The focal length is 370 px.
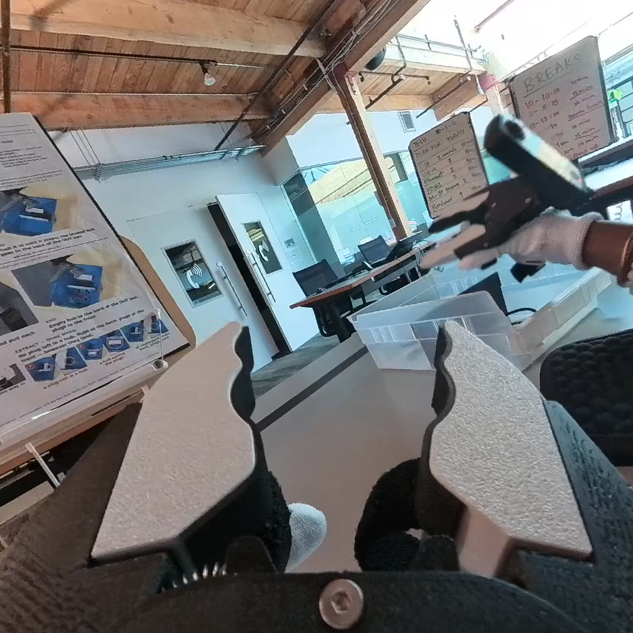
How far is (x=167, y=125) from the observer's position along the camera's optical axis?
5.21 meters

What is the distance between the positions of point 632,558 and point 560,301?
1.319 feet

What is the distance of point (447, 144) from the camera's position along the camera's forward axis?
1.48 meters

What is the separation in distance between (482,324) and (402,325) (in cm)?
12.9

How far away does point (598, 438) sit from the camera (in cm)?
21.6

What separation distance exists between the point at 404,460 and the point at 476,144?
1.46 metres

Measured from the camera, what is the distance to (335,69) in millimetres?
4759

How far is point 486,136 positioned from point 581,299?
0.21m

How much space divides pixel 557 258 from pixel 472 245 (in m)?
0.09

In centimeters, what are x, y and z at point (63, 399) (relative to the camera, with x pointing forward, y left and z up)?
(48.5, 31.5, -10.8)

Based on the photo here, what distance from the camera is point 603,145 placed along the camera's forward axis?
1.18 meters

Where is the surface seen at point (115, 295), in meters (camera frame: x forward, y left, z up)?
(0.569, 0.288, 0.026)

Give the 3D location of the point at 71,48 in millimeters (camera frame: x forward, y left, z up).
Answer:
(3577, 2060, 2258)

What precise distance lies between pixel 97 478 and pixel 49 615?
0.02 m

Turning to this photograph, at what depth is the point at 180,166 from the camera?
5.28m

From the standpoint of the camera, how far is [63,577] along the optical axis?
0.183 feet

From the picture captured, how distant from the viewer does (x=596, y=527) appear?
55 millimetres

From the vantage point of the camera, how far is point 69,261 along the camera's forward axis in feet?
1.84
